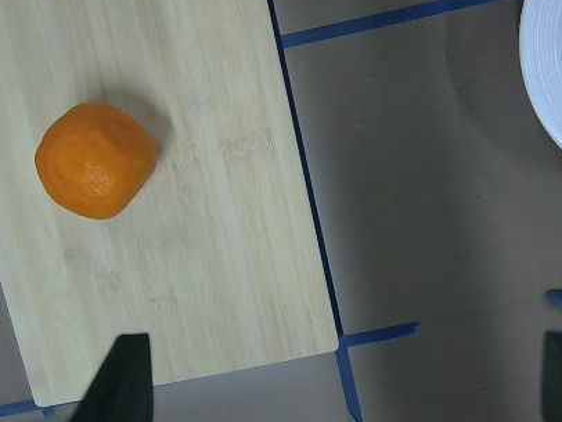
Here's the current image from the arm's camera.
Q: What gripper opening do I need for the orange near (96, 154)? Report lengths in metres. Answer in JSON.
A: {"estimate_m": 0.070}
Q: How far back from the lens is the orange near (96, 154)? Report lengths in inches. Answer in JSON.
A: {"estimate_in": 16.3}
